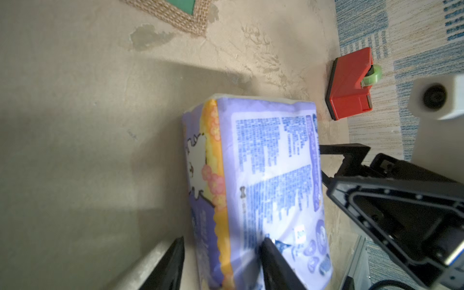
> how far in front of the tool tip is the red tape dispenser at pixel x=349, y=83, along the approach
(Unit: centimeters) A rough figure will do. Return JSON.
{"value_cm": 27}
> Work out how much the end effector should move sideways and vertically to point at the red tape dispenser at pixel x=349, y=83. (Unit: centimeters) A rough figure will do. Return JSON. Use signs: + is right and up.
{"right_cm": 25, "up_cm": 4}
